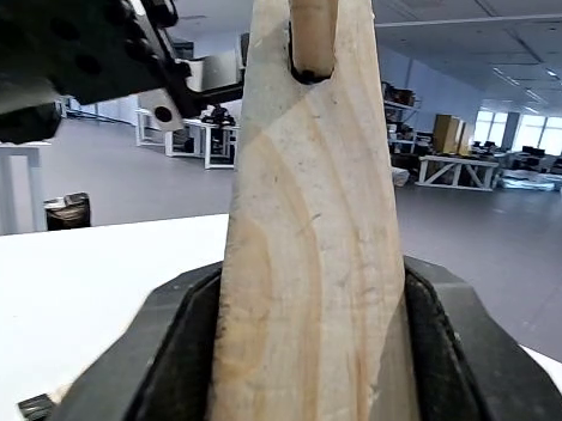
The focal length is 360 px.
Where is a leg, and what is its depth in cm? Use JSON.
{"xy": [315, 301], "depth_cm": 7.5}
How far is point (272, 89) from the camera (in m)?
0.09
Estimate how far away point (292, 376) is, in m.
0.07
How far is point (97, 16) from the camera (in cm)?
10.5
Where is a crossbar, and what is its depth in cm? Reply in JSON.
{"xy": [313, 1], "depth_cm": 7.7}
